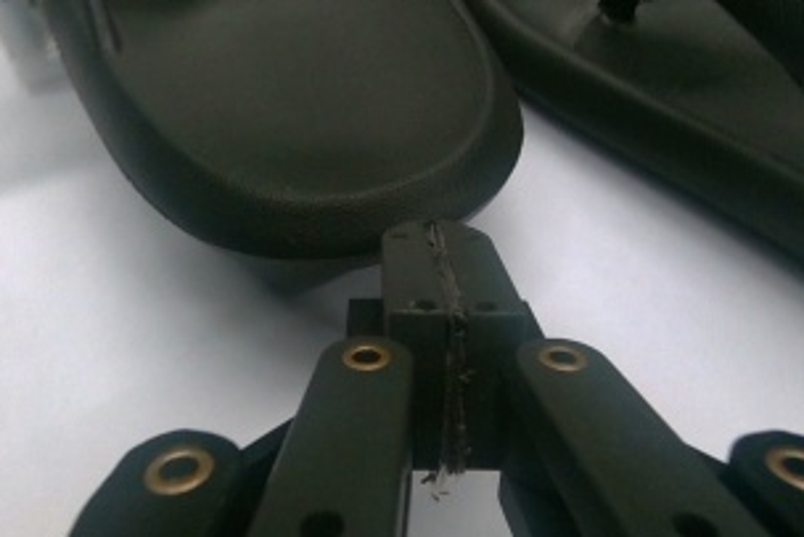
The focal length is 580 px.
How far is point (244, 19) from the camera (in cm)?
14.2
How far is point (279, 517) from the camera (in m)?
0.050
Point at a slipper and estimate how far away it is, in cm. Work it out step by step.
Position in the image: (289, 83)
Endpoints: (88, 109), (517, 109)
Size in the image = 517 - 88 = 429 px
Actual size ≈ 8.8 cm
Depth = focal length * actual size / size in the image = 580 * 8.8 / 429 = 11.9 cm
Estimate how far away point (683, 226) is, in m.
0.159
